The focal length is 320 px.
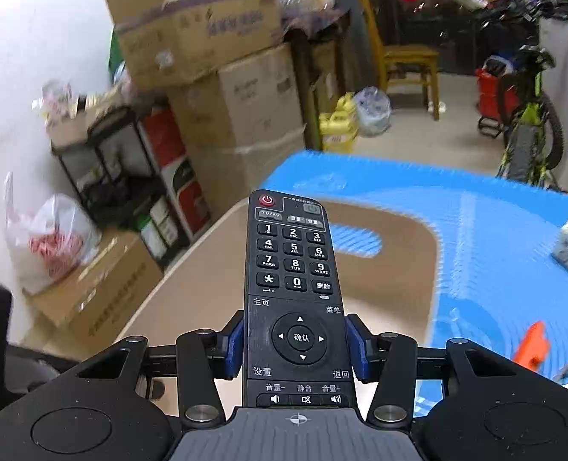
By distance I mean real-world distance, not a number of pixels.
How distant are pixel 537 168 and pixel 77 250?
1.384 m

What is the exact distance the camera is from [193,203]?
1.204m

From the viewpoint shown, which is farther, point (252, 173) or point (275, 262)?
point (252, 173)

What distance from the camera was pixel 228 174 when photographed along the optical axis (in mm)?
1036

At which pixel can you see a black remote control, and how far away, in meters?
(293, 284), 0.126 meters

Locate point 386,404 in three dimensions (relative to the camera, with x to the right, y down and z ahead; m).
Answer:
(0.022, 0.037, 0.059)

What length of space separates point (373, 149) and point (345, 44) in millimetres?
670

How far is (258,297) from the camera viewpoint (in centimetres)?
11.9

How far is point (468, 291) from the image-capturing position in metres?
0.318

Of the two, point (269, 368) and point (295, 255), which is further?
point (295, 255)

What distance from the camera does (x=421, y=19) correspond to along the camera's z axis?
225.0 centimetres

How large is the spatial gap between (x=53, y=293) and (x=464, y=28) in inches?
133.44

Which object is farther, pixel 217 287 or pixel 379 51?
pixel 379 51

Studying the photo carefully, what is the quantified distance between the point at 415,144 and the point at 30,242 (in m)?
1.725

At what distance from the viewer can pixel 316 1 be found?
1124 mm

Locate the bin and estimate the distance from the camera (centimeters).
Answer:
(197, 288), 29.0 centimeters

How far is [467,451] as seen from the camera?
38 mm

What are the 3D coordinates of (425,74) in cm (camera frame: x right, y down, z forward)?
(91.1, -104.0, 176.8)

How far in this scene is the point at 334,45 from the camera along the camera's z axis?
1.466m
